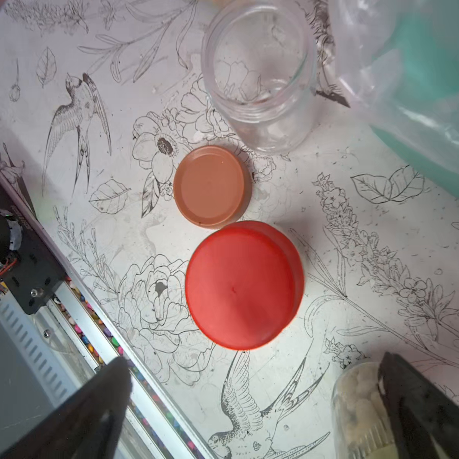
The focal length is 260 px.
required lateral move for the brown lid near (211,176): left
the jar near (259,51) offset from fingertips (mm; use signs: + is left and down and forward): [-2, -109, +157]
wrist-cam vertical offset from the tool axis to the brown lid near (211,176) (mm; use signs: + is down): -10
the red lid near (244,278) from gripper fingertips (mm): 53
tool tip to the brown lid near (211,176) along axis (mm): 200
